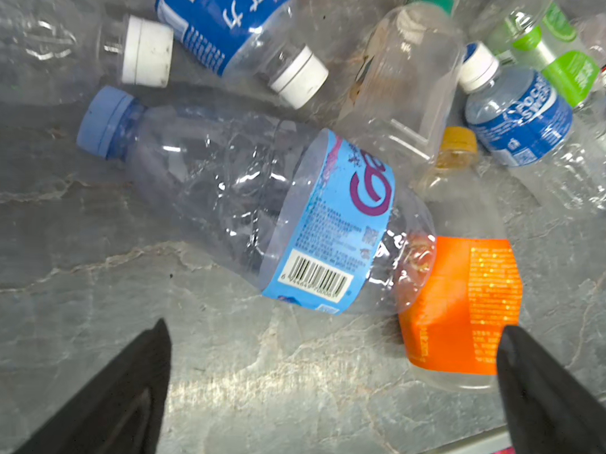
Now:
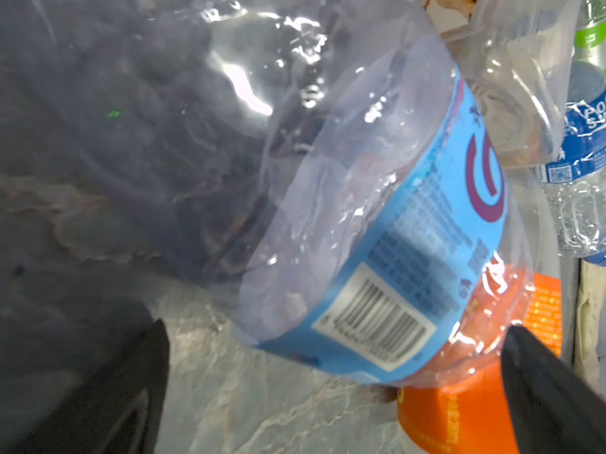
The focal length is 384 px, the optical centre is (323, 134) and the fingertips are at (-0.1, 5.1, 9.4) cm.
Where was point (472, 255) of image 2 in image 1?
[364, 236]
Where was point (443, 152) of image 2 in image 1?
[324, 189]
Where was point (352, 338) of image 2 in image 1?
[302, 285]
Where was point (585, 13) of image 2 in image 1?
[518, 25]
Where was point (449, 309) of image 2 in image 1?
[358, 265]
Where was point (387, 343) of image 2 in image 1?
[324, 286]
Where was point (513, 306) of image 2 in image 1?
[411, 260]
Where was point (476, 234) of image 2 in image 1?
[364, 224]
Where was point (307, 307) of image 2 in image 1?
[273, 272]
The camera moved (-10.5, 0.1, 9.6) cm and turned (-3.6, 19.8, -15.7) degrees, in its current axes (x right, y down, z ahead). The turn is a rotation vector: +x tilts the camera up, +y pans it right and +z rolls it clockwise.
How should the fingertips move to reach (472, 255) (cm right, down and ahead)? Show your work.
Match in image 1: (364, 236)
Lens distortion: small
With the camera's turn undone = (364, 236) rotated by (3.6, -19.8, 15.7) degrees = (204, 203)
Disparity in x = 204 - 472 = -268 px
Pixels from centre = 204 - 323 = -119 px
Depth = (focal length × move right - pixels from centre × move ahead) / disparity = (384 × (-10.5) - (-119) × 9.6) / (-268) = (-4032 - (-1142.4)) / (-268) = -2889.6 / (-268) = 10.8 cm
Right of the camera ≈ 4.2 cm
Down from the camera ≈ 3.2 cm
From the fingertips = (right, down, depth) - fingertips = (4.2, 3.2, 10.8) - (-0.1, 5.1, 9.4) = (4.3, -1.9, 1.4) cm
If I closed now, would that point be between the fingertips? no
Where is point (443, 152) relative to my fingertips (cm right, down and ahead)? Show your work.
Match in image 1: (324, 189)
Lens distortion: small
With the camera's turn undone = (324, 189) rotated by (3.6, -19.8, 15.7) degrees = (175, 147)
Disparity in x = 175 - 443 = -268 px
Pixels from centre = 175 - 323 = -148 px
Depth = (focal length × move right - pixels from centre × move ahead) / disparity = (384 × (-10.5) - (-148) × 9.6) / (-268) = (-4032 - (-1420.8)) / (-268) = -2611.2 / (-268) = 9.7 cm
Right of the camera = (x - centre x) × depth / focal length = (443 - 323) × 9.7 / 384 = 3.0 cm
Down from the camera = (y - centre y) × depth / focal length = (152 - 134) × 9.7 / 384 = 0.5 cm
From the fingertips = (right, down, depth) - fingertips = (3.0, 0.5, 9.7) - (-0.1, 5.1, 9.4) = (3.1, -4.6, 0.3) cm
If I closed now, would that point be between the fingertips? no
